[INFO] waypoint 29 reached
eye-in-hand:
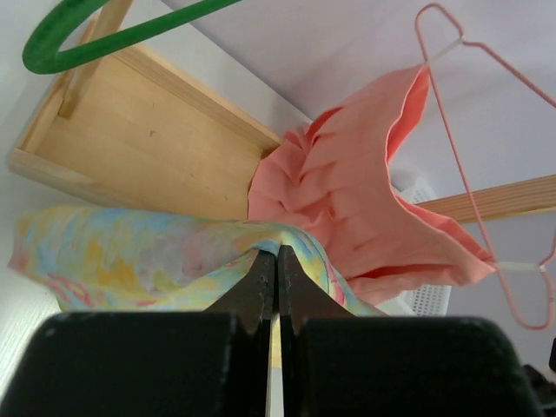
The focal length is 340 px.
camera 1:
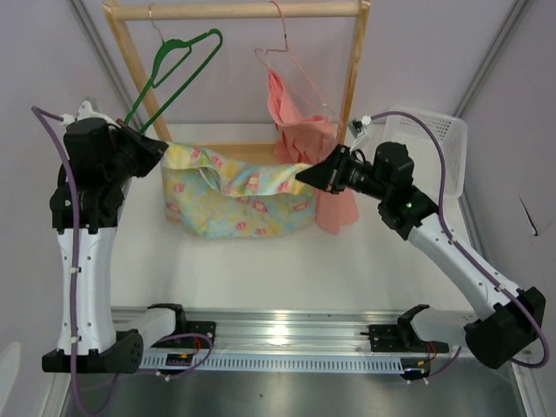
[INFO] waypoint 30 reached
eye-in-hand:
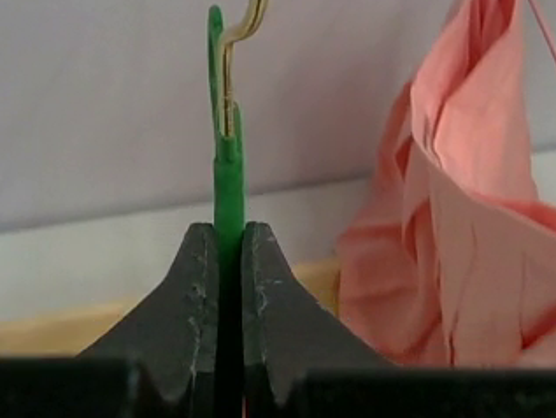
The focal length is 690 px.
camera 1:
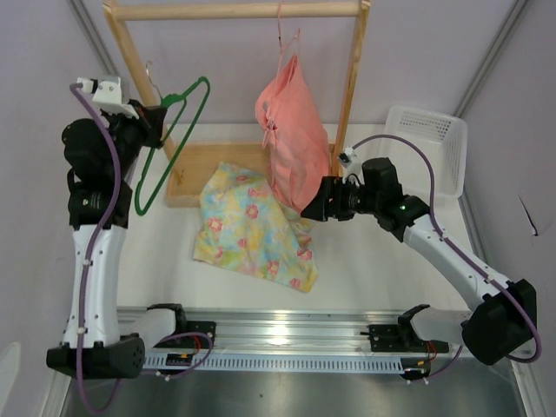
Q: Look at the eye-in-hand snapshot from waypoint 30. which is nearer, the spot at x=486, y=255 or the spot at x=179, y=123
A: spot at x=486, y=255
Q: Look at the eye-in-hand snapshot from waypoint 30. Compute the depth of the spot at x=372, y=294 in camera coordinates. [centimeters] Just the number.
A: 67
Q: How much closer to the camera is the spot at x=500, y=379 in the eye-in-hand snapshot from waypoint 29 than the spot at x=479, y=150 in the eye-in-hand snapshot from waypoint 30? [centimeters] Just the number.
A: 47
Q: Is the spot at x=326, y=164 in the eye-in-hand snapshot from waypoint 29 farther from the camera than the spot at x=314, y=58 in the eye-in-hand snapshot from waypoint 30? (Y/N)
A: N
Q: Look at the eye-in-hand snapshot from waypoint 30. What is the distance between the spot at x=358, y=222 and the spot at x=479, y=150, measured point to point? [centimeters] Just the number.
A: 26
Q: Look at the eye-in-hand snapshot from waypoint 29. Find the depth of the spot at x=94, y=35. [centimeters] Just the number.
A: 32
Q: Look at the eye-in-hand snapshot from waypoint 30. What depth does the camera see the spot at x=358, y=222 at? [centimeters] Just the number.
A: 75
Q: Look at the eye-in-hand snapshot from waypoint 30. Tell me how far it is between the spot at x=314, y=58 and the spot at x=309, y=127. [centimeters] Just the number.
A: 9
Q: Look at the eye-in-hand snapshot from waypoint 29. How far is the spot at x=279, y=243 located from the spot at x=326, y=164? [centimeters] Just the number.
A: 44
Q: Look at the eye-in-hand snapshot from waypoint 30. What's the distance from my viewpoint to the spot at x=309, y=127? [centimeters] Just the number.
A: 73
